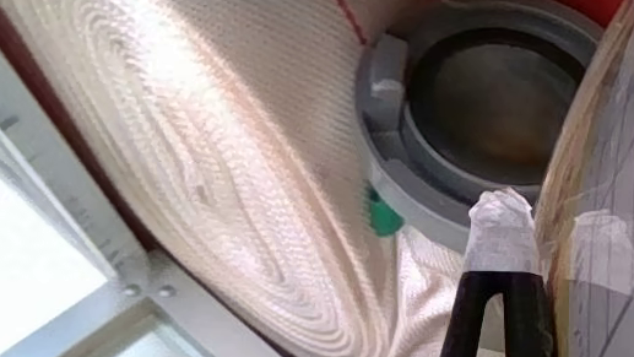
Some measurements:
> How far does the camera sit from the spot at pixel (218, 171)? (Unit: inches)
That's 14.3 inches.
> Depth ordering question: the spot at pixel (71, 15) in front of the spot at pixel (93, 307) relative to the camera? (yes/no)
yes
> What distance separates the spot at pixel (527, 169) from the camera? (Unit: inches)
The depth is 10.3 inches.
> Report the depth value at the spot at pixel (335, 53). (Unit: inches)
Estimated at 11.4 inches.
> Range to the spot at pixel (428, 189)? (Unit: inches)
Estimated at 10.0 inches.
> What's the distance to the spot at pixel (77, 204) from the camera position? (Unit: inches)
I'd say 18.2 inches.
> how far between the spot at pixel (93, 307) and the spot at pixel (428, 189)
(Unit: inches)
I'd say 12.7 inches.
